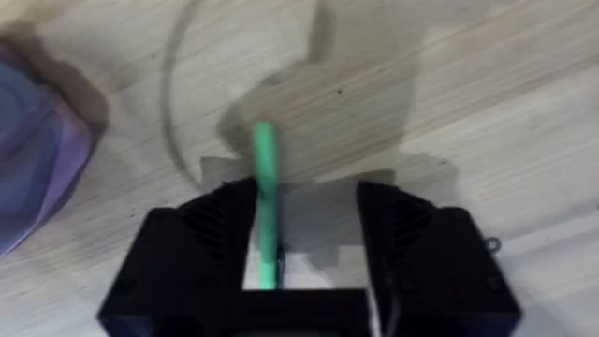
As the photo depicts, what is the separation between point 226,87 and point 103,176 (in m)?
0.095

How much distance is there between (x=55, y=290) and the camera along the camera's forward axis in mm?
237

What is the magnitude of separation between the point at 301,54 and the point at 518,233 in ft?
0.546

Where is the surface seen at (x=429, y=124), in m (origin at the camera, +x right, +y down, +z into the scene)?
(0.068, -0.021, 0.187)

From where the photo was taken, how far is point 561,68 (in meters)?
0.174

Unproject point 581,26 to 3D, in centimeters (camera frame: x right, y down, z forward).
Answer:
(13.6, -6.7, 16.7)

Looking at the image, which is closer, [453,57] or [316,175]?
[453,57]

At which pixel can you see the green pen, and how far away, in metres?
(266,202), 0.198 metres

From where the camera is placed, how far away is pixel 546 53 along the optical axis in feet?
0.564

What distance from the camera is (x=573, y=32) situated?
0.168 meters

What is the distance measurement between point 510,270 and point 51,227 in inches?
11.55

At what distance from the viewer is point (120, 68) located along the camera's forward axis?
185mm

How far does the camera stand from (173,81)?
0.609 feet

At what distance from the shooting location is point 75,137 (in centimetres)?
17.6

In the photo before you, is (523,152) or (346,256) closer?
(523,152)

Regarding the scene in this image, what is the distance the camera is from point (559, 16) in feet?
0.545

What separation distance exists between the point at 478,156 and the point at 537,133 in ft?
0.106
